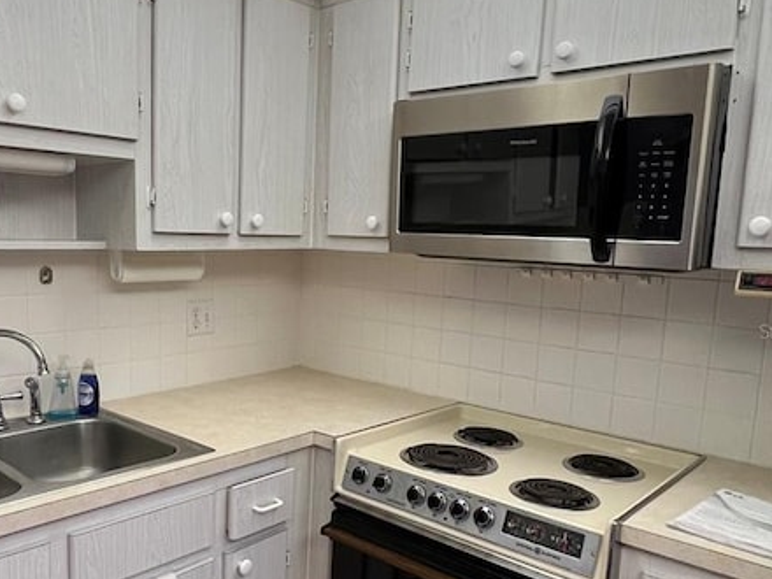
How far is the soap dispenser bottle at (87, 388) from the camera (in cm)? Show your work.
Endpoints: (88, 359), (88, 418)
Actual span ≈ 17.0 cm
Span in pixels = 418 − 359 = 59 px
Focal length ≈ 730 px
Distance from the camera = focal length × actual span / span in pixels = 730 × 17.0 / 59 = 210.3 cm
